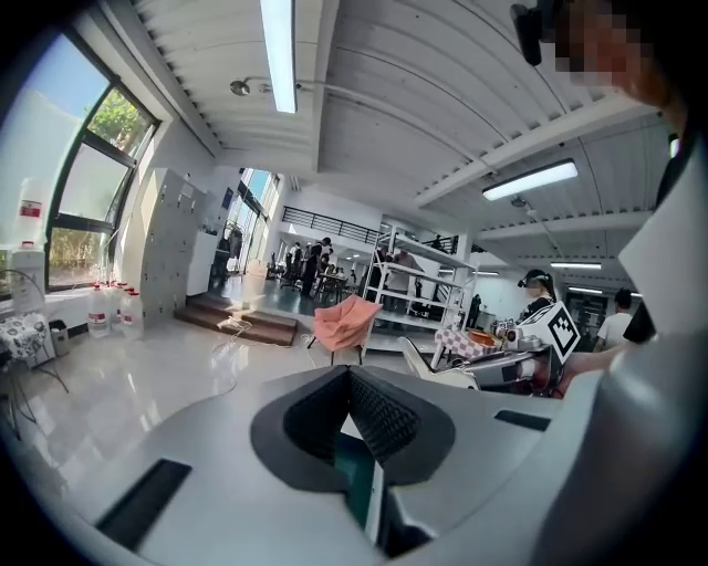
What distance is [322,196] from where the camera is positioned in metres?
4.735

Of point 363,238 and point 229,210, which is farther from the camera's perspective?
point 363,238

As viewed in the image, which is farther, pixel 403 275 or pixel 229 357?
pixel 403 275

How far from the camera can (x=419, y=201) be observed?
271.6 cm

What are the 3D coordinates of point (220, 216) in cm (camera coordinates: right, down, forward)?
(-275.8, -143.4, 289.9)

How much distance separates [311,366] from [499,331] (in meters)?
1.995

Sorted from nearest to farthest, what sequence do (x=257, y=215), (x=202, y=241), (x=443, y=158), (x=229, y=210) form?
1. (x=443, y=158)
2. (x=202, y=241)
3. (x=229, y=210)
4. (x=257, y=215)

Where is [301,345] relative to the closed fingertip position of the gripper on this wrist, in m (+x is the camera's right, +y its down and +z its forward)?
(-0.690, 0.823, 2.103)

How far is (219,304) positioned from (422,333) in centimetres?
394.2

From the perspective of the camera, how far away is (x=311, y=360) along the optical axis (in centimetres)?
190.4

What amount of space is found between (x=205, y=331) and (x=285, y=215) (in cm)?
402.6

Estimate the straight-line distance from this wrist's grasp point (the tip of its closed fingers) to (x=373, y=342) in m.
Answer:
2.567

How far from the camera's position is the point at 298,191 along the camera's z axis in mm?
4608

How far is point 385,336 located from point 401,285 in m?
1.077

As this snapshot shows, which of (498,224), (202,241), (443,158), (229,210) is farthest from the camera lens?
(229,210)

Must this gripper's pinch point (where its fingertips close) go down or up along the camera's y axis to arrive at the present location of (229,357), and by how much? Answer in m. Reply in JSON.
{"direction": "down", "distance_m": 0.741}

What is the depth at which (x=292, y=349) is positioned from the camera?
6.730ft

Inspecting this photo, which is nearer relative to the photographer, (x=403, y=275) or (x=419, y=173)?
(x=419, y=173)

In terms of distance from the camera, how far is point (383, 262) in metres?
2.510

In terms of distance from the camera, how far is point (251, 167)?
2270 millimetres

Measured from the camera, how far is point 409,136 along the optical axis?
1.514m

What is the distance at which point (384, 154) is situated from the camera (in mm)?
1947

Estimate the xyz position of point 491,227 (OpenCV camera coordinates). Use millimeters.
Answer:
(3061, -1215, 2878)

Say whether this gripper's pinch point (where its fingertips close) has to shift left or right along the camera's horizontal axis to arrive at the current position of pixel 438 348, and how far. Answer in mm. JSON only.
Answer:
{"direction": "right", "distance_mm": 1059}

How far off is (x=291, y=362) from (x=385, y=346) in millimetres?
1413

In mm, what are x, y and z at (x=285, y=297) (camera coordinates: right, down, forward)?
(-1487, 344, 3724)

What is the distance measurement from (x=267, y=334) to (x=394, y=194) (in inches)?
124.27
